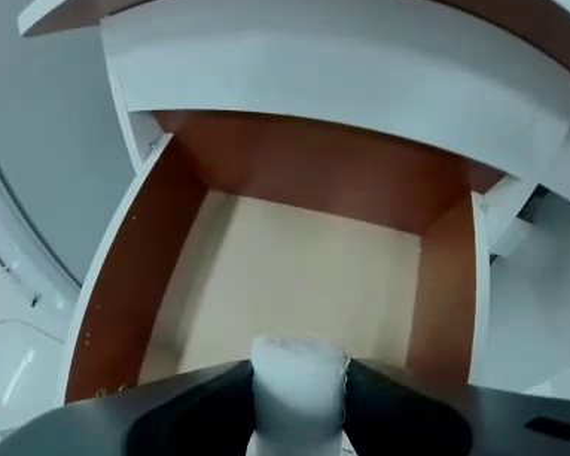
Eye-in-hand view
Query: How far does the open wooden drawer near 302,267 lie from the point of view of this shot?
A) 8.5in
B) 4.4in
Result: A
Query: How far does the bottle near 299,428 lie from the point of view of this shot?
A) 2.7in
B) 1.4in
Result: A
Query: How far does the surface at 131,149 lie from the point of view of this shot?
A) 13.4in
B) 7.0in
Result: B
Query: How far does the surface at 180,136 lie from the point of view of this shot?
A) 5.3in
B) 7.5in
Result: B
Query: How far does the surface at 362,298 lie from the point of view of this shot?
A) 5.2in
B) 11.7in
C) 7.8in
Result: C
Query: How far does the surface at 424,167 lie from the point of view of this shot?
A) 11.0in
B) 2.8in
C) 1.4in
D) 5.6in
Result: D
